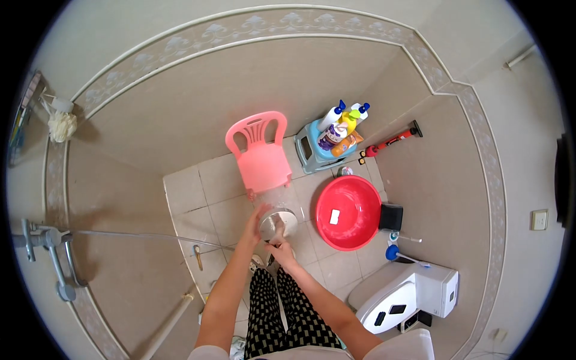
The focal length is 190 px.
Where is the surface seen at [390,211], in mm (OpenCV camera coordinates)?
(764, 228, 1224)

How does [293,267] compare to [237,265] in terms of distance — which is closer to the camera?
[237,265]

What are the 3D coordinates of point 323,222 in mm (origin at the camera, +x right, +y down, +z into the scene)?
(253, 305, 1311)

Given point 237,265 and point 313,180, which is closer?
point 237,265

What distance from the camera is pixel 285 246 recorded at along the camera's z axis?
507 mm

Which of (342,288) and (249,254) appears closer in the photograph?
(249,254)

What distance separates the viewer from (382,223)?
125.2cm

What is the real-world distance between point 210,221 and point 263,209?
0.795 meters

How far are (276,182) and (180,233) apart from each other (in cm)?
81.9

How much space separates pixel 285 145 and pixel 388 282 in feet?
4.317

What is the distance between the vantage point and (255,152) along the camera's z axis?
3.381 feet

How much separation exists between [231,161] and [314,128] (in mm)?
642

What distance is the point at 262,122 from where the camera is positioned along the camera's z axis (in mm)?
828

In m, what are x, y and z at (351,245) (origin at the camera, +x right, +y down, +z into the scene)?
(0.474, 0.493, 1.289)

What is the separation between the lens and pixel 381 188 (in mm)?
1420

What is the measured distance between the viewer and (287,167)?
1.052 metres

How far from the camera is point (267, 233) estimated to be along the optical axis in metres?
0.630

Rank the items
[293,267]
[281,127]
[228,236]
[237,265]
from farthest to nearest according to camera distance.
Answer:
[228,236]
[281,127]
[293,267]
[237,265]

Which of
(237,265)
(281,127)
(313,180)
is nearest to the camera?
(237,265)

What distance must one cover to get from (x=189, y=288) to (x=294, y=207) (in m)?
0.972

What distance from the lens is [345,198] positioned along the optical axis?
1.367m

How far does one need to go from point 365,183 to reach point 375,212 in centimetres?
25.4

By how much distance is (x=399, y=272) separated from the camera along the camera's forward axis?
1.081 meters
